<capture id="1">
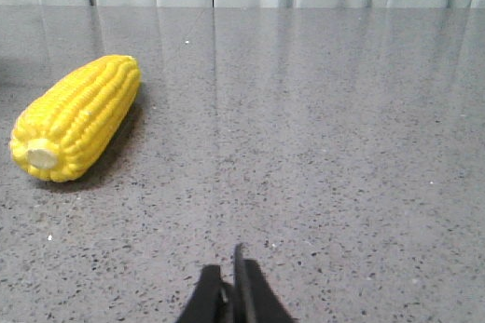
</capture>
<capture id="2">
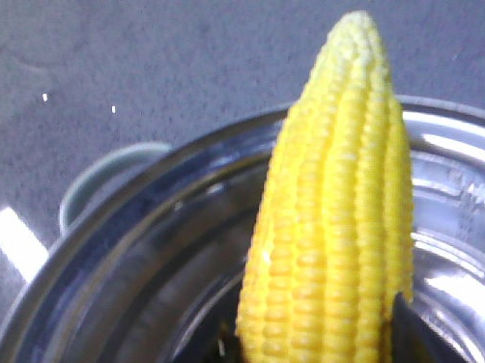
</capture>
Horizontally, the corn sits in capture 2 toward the right.
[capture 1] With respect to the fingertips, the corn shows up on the left side of the frame.
